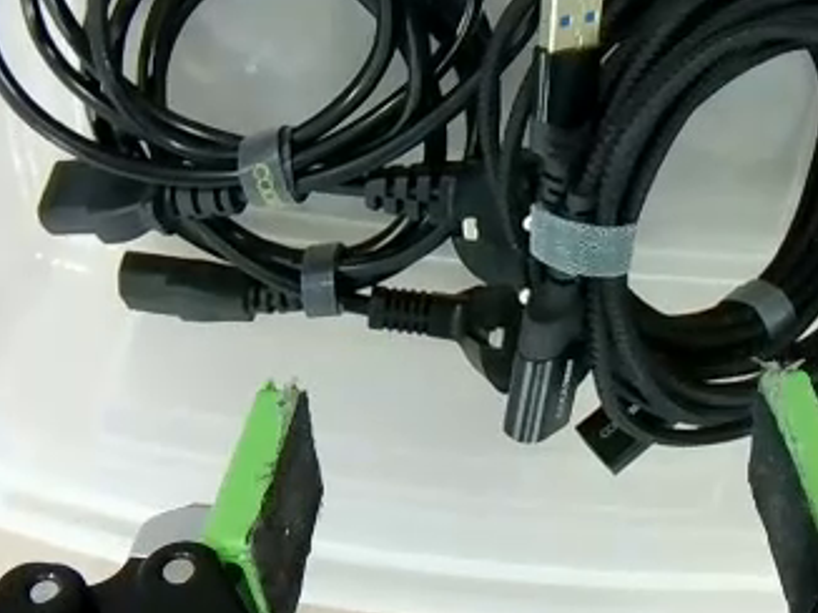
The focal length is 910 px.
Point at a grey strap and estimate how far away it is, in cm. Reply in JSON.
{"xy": [590, 249], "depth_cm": 19.1}
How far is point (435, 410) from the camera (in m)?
0.33
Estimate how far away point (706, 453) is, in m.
0.27
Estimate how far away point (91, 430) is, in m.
0.24
